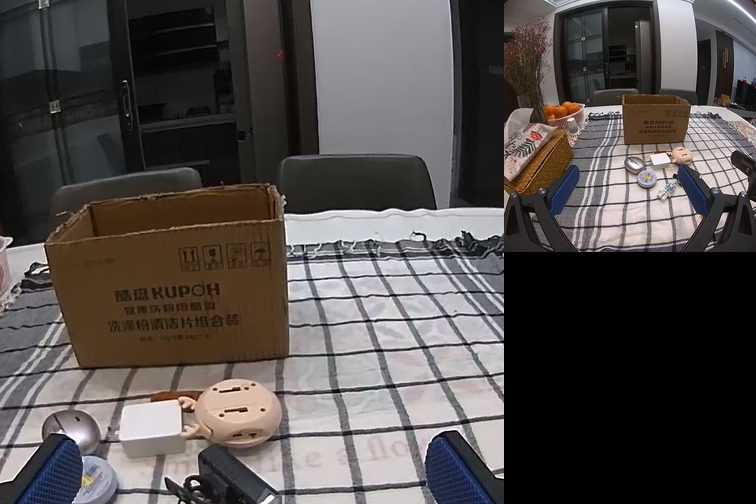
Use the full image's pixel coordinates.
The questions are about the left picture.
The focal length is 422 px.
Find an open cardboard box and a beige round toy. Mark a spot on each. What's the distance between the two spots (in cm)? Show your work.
Open cardboard box: pixel (177, 289), depth: about 38.6 cm
Beige round toy: pixel (239, 414), depth: about 32.2 cm
Difference in the image plane: about 11.8 cm
Depth difference = 38.6 - 32.2 = 6.4 cm
Total distance = sqrt(difference in the image plane^2 + depth difference^2) = sqrt(11.8^2 + 6.4^2) = 13.4 cm
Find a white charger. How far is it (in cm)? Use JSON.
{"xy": [150, 428], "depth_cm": 33.0}
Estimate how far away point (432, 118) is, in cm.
148.1
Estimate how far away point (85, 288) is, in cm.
38.5
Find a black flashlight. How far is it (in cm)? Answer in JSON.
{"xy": [239, 486], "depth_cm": 26.8}
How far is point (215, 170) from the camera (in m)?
3.46
